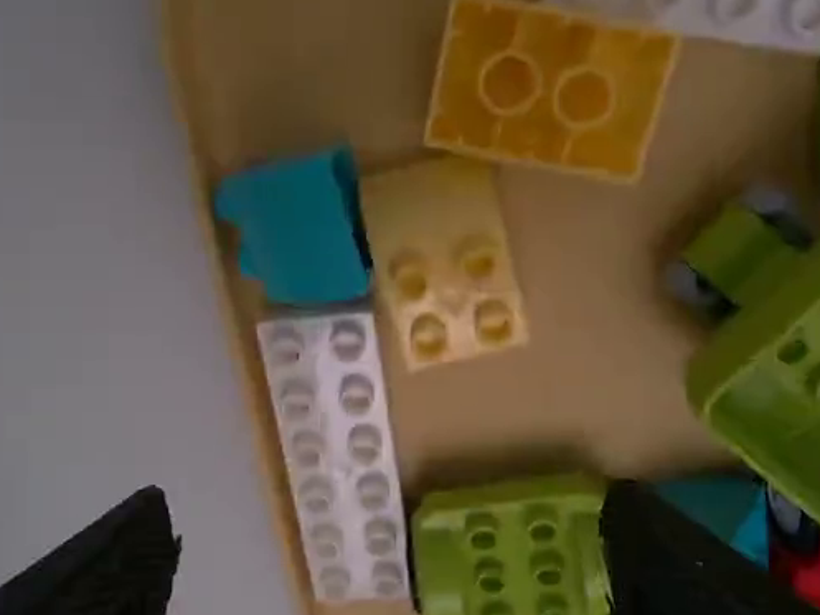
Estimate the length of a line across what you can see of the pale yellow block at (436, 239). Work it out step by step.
Physical size ≈ 5.0 cm
Opposite edges: (419, 163), (464, 360)
Apparent size = sqrt((464 - 419)^2 + (360 - 163)^2) = 202 px
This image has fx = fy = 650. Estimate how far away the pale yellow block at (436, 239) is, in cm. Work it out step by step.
Depth = focal length * physical size / apparent size = 650 * 5.0 / 202 = 16.1 cm
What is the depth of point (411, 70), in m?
0.155
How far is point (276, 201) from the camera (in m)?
0.145
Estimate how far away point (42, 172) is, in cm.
17.2
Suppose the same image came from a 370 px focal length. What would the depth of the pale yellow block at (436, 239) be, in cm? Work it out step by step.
Depth = focal length * physical size / apparent size = 370 * 5.0 / 202 = 9.2 cm
